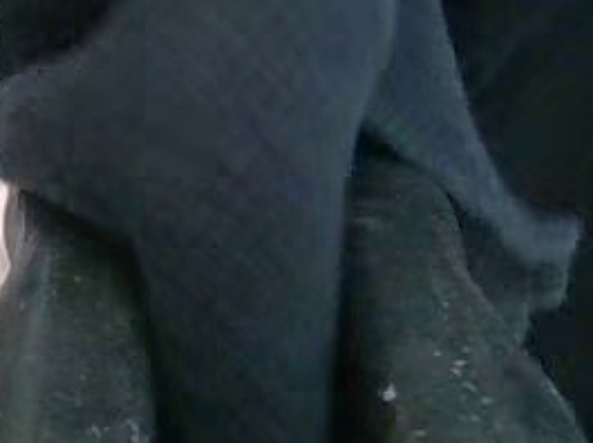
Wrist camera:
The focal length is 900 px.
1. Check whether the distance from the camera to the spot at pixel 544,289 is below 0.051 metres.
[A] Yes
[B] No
B
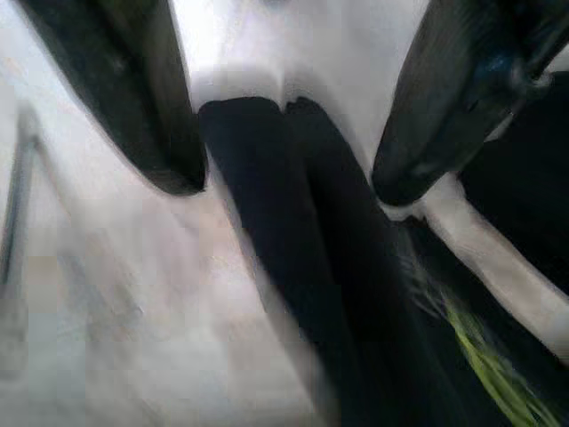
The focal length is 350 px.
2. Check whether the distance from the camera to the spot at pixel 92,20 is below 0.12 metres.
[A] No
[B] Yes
B
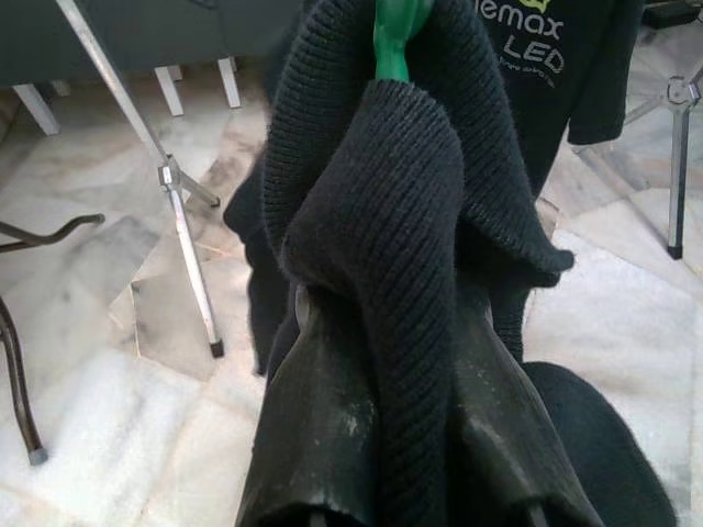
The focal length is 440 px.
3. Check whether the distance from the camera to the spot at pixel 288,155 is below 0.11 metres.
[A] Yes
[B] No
A
